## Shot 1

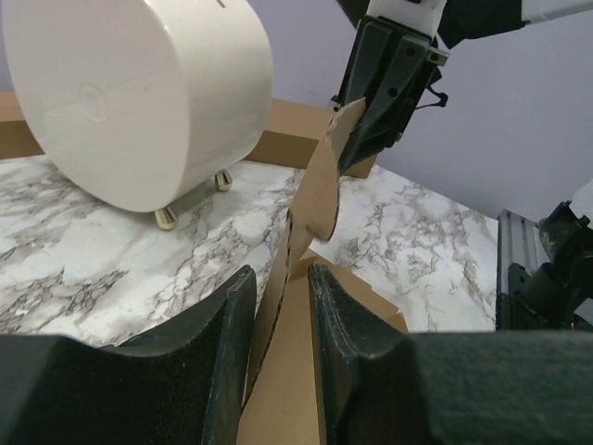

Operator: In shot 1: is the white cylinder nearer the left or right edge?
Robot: Left
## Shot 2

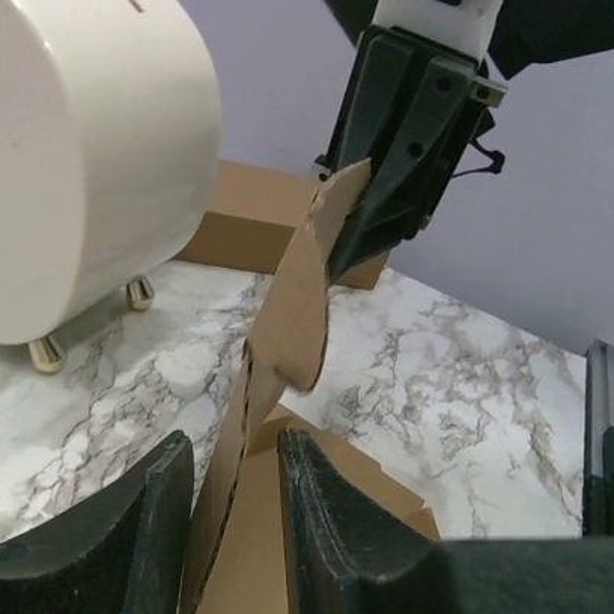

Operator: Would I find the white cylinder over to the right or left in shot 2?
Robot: Left
